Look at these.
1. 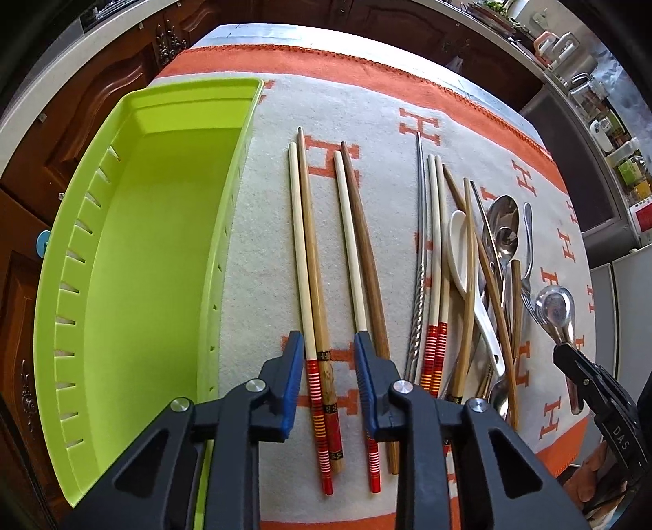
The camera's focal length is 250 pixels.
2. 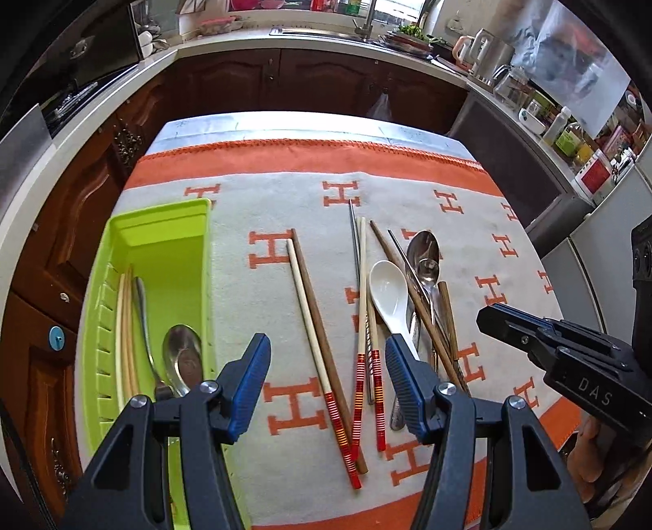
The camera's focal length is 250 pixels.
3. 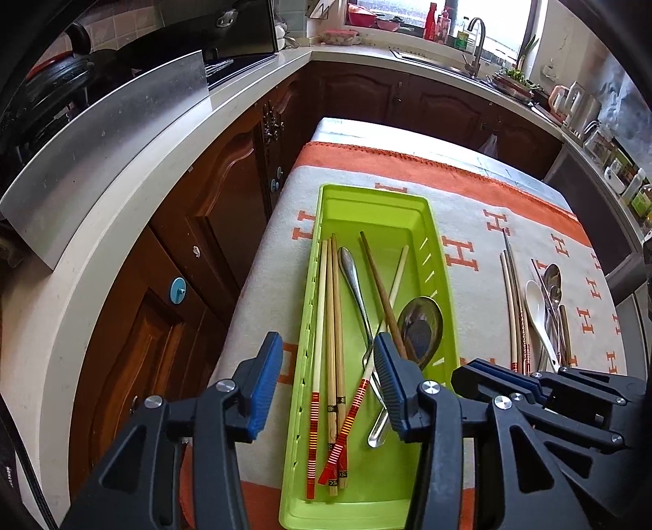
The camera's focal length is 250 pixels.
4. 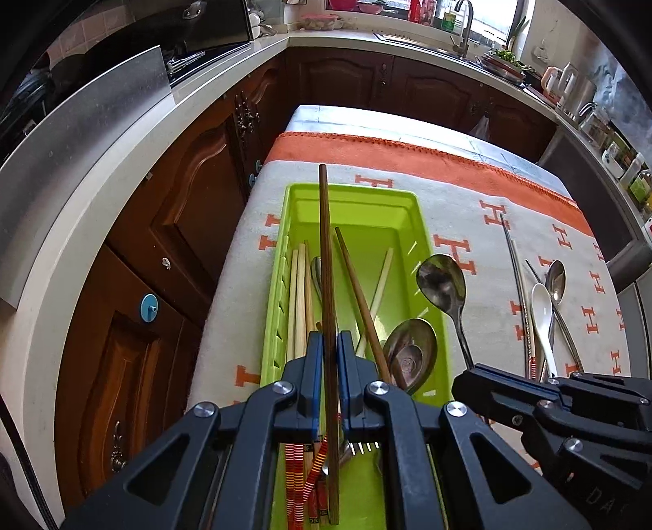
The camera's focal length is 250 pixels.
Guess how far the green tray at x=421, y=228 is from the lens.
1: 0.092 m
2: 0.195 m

2

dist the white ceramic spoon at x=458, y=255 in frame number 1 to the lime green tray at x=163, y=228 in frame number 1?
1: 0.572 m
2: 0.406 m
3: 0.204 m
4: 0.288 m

3

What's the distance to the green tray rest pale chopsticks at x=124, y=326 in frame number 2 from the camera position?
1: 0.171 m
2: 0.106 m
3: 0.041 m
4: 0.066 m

1

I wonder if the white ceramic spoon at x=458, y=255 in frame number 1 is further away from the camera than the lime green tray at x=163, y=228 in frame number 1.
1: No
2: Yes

2

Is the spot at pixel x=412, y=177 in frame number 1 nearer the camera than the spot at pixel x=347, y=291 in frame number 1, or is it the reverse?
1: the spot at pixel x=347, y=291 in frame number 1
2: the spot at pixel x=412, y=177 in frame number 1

1

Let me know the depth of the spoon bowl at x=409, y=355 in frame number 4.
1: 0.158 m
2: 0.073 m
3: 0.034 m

1

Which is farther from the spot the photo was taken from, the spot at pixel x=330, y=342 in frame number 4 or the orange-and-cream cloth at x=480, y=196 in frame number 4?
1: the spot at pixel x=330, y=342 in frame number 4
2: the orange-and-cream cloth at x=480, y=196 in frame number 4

2

